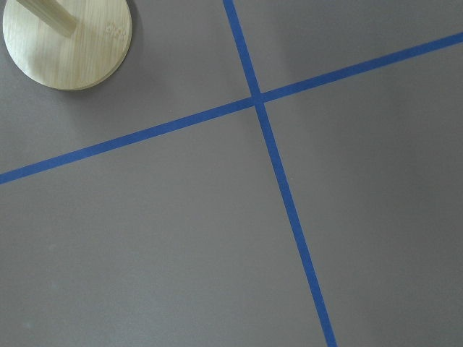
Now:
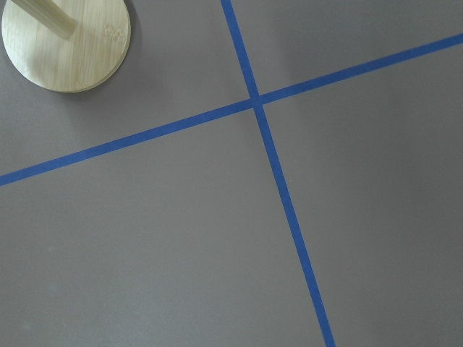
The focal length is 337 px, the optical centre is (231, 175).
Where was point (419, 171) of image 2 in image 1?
[420, 169]
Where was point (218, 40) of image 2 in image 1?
[219, 38]
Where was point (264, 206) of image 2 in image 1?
[265, 204]
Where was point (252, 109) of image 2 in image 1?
[253, 107]
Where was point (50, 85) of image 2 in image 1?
[51, 83]
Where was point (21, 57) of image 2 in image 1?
[22, 55]
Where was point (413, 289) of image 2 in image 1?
[414, 287]
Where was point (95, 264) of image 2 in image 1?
[96, 262]
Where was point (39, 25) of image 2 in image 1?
[40, 23]
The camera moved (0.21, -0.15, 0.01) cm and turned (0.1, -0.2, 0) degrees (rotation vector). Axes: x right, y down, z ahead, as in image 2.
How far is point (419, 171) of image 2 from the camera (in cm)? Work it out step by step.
Match in image 1: (420, 169)
Lens distortion: small
With the camera's turn undone = (420, 169) rotated by (-0.1, 0.2, 0) degrees = (422, 170)
Disparity in x = 422 - 419 = 3 px, too small to triangulate
Estimated depth: about 35.4 cm
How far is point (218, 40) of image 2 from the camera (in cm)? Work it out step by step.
Match in image 1: (219, 38)
Lens distortion: small
With the camera's turn undone = (219, 38) rotated by (-0.1, 0.2, 0) degrees = (220, 39)
Disparity in x = 220 - 218 = 2 px, too small to triangulate
Estimated depth: about 34.6 cm
